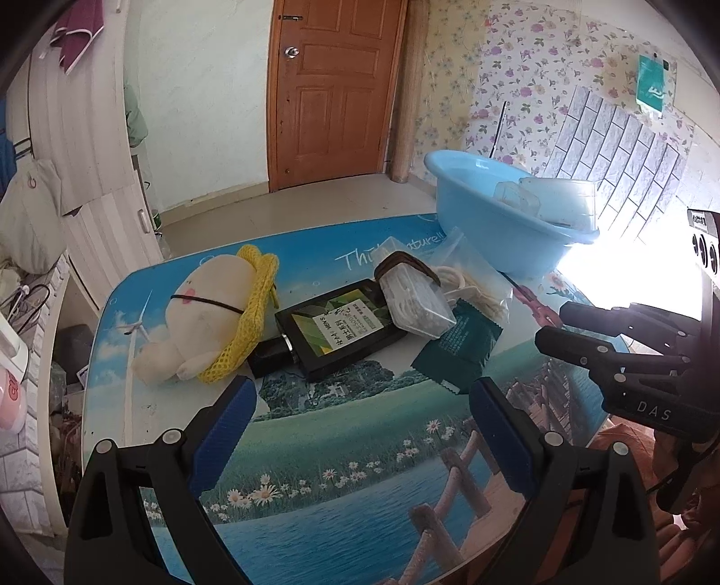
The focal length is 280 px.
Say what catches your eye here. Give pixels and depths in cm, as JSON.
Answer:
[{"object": "landscape-printed counter", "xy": [338, 450], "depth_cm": 15.2}]

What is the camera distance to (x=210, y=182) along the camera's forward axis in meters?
1.282

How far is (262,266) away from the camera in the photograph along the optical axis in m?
0.169

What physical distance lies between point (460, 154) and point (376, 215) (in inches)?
44.66

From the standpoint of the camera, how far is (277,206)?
144.0 centimetres

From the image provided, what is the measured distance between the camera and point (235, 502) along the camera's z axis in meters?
0.118

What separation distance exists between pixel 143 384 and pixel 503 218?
349 mm

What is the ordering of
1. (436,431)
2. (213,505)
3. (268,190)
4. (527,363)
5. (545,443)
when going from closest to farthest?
1. (545,443)
2. (213,505)
3. (436,431)
4. (527,363)
5. (268,190)

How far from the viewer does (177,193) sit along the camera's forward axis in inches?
46.77

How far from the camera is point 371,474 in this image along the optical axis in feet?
0.468

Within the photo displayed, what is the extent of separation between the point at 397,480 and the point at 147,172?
159.3cm

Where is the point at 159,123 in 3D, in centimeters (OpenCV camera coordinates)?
(-99.5, -87.6, 86.8)

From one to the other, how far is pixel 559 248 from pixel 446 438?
9.05 inches

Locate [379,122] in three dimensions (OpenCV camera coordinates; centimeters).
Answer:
(12.0, -123.7, 162.0)

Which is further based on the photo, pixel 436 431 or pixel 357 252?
pixel 357 252

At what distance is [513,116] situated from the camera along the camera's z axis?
1.046 meters

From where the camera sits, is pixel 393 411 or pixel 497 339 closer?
pixel 393 411

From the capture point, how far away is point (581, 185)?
21.6 cm
